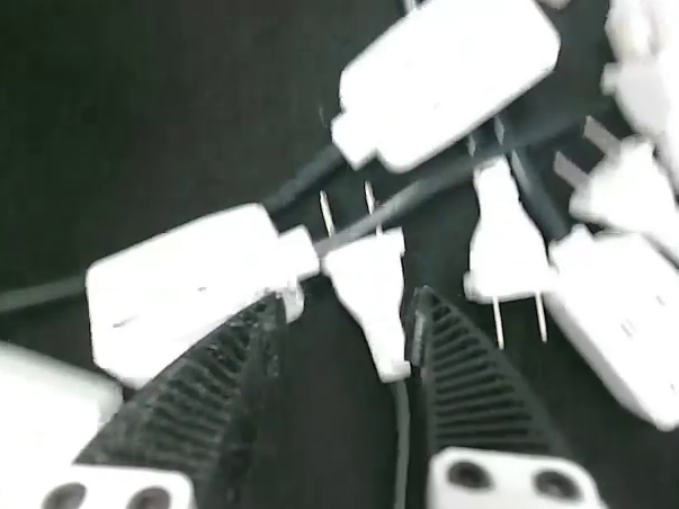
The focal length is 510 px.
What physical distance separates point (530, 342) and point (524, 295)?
0.048ft

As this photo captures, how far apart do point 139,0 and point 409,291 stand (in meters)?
0.11

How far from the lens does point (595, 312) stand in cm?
14.1

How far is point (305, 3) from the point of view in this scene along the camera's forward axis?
139 mm

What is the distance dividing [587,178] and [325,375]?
0.10m

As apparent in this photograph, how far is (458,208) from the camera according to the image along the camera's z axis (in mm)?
149

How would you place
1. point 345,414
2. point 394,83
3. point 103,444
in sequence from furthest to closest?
point 345,414, point 394,83, point 103,444

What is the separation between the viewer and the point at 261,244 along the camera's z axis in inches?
5.64

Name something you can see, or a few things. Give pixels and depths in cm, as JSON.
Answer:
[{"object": "white outlet socket", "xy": [186, 291], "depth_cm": 14.2}, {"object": "larger white socket block", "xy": [445, 65], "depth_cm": 12.4}, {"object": "white two-prong plug", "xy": [368, 287], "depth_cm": 14.6}]

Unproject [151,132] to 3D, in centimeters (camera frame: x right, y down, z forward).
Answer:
(-5.2, -3.4, 14.0)

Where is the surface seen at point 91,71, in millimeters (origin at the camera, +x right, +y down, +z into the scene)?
(-67, -50, 137)

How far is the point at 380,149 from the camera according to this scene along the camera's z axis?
0.451 feet

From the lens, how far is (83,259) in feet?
0.47

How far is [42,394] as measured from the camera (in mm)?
130

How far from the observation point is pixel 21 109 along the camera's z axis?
13.7 cm

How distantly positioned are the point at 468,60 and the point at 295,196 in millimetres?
57

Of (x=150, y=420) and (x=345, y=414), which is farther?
(x=345, y=414)

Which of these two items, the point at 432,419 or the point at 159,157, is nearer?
the point at 432,419
